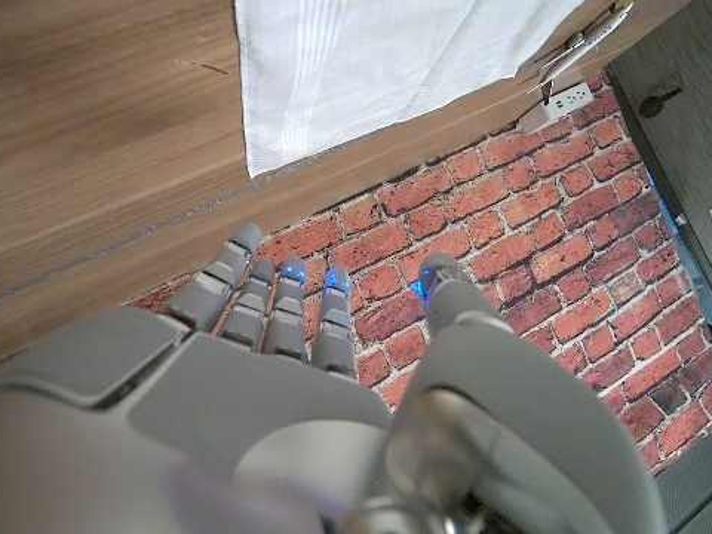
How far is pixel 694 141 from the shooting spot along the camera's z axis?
5.665 feet

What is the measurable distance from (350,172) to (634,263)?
813 mm

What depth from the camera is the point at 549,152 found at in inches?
35.46

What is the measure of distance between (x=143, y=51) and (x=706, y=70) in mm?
2221

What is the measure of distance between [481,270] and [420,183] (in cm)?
22.9

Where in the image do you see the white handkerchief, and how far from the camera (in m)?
(386, 60), 0.301 m

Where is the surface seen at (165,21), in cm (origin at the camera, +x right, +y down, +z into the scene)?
(-9.6, -11.4, 16.0)

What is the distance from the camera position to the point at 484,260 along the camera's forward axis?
793mm

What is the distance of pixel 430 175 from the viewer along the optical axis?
0.784 metres

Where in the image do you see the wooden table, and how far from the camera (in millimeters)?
(17, 149), 173 millimeters

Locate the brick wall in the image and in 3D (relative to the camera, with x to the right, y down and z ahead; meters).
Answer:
(534, 282), at (0.410, 0.035, 0.827)

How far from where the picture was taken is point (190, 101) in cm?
21.6

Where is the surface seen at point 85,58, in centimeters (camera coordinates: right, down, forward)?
(-13.4, -9.6, 15.2)

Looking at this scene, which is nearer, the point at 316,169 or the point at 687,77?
the point at 316,169

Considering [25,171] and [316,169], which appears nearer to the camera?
[25,171]

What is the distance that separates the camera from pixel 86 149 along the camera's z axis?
0.202m

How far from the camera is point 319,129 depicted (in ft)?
1.143

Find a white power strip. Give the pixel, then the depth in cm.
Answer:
[562, 101], 81.9 cm

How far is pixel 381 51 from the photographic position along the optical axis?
0.285 m

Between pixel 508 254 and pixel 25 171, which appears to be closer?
pixel 25 171

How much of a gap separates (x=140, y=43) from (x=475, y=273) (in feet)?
2.406
